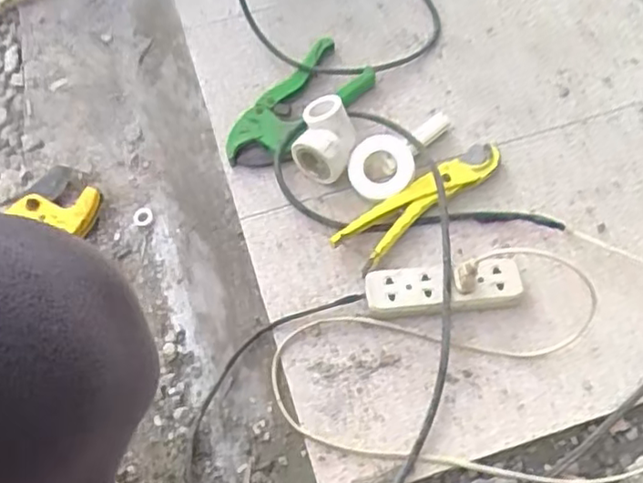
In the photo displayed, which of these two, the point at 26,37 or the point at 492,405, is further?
the point at 26,37

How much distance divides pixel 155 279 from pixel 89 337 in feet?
1.58

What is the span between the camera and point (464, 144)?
69.8cm

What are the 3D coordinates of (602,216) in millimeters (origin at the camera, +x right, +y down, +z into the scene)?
(282, -25, 658)

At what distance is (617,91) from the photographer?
0.72 m

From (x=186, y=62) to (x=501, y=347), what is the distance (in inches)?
18.89

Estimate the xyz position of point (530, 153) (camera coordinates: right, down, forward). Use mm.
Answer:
(221, -93, 695)

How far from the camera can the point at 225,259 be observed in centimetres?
68.3

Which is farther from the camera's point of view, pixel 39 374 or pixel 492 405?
pixel 492 405

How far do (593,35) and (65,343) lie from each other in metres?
0.72

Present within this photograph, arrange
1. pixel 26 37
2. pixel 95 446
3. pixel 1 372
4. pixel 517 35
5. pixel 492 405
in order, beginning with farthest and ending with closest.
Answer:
pixel 26 37, pixel 517 35, pixel 492 405, pixel 95 446, pixel 1 372

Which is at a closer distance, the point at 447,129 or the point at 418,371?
the point at 418,371

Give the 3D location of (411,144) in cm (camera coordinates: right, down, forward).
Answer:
(9.5, -10.2, 69.1)

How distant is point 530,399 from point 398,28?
1.446 feet

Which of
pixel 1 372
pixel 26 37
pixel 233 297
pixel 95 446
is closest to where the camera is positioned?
pixel 1 372

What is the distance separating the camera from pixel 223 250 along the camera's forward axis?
2.254 feet

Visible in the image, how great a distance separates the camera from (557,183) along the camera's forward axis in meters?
0.68

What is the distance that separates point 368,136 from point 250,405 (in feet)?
0.96

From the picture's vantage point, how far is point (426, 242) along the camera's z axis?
64.5 centimetres

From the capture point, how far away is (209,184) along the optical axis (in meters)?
0.71

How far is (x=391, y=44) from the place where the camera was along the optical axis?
75.1cm

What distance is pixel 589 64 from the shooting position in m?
0.74

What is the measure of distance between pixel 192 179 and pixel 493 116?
1.109 feet
